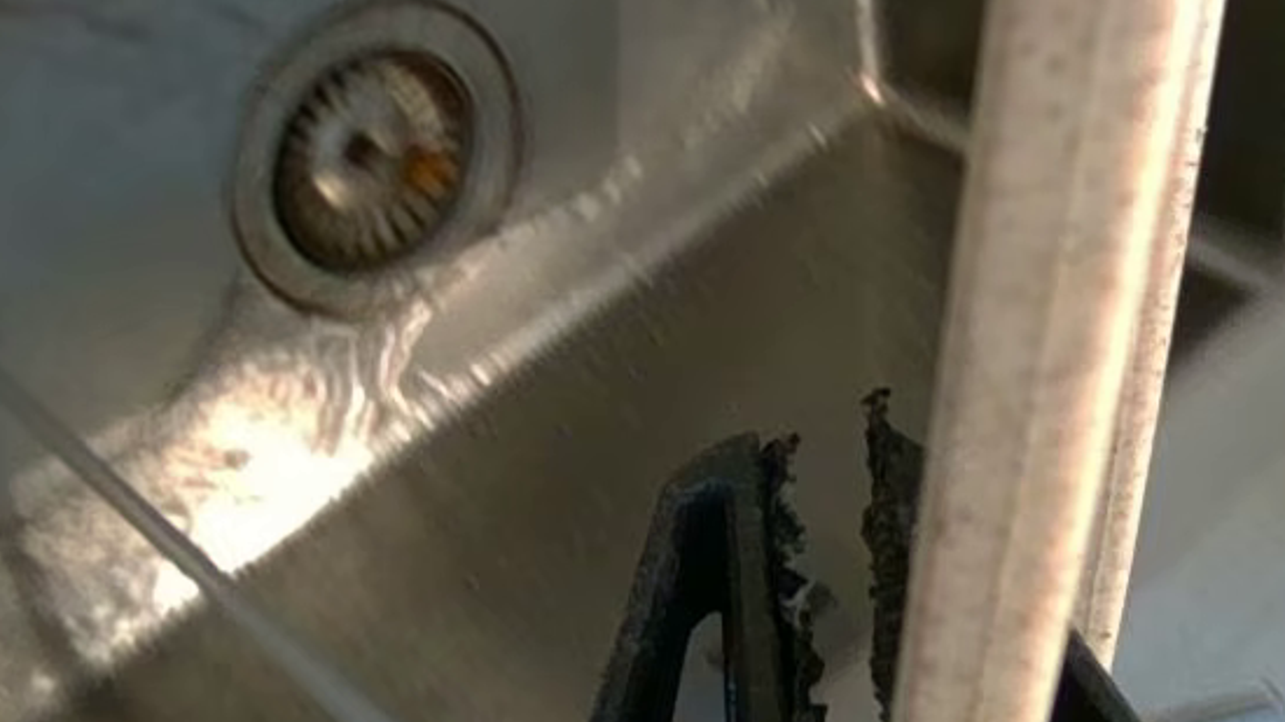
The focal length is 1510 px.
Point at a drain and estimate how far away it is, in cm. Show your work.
Position in the image: (377, 143)
Opposite edges: (242, 239), (501, 59)
Span in the image = √((501 - 242)² + (239 - 59)²) = 315 px
Real span ≈ 11.2 cm
Depth = focal length × real span / span in the image = 1510 × 11.2 / 315 = 53.7 cm
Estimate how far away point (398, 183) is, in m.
0.532
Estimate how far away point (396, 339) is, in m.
0.565
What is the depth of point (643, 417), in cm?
58.3
